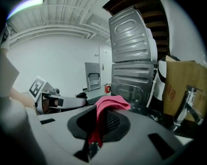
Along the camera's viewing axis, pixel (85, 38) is 1.63m out.
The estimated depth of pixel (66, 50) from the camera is 1.34m.
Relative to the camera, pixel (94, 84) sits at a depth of 2.01m.
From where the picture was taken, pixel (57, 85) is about 1.35m away.
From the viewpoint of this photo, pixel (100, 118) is 0.09m away.
